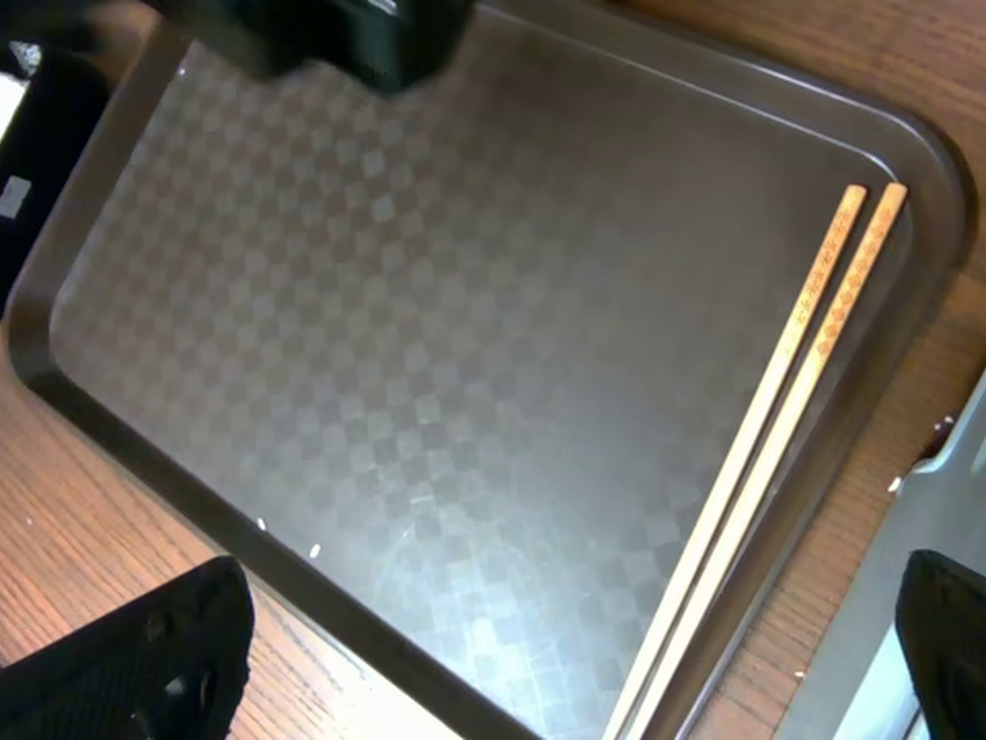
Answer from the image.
### How far ahead of your fingertips is the white barcode sticker near (19, 186), counting only the way the gripper faces?
a: 17.1 centimetres
b: 29.3 centimetres
c: 50.3 centimetres
b

### Give the lateral move that would center the gripper on the white barcode sticker near (19, 186).
a: right by 29.5 centimetres
b: left by 29.5 centimetres
b

